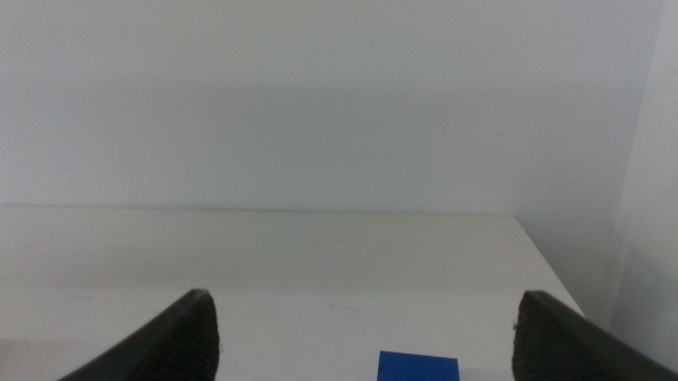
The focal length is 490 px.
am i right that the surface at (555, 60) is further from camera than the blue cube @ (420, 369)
Yes.
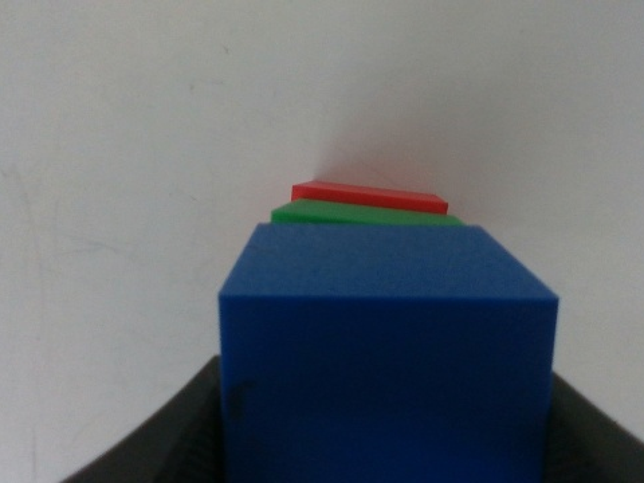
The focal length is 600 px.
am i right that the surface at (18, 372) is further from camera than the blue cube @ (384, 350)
Yes.
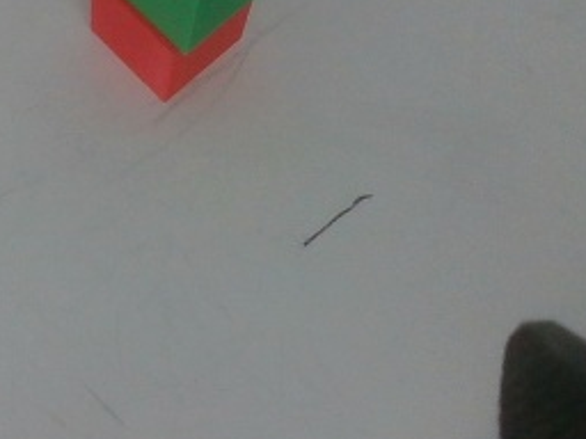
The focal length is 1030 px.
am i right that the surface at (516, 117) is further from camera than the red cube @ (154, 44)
Yes.
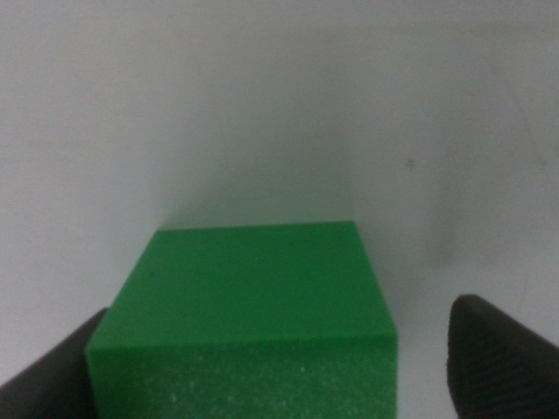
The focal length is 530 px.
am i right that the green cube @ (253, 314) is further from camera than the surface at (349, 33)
No.
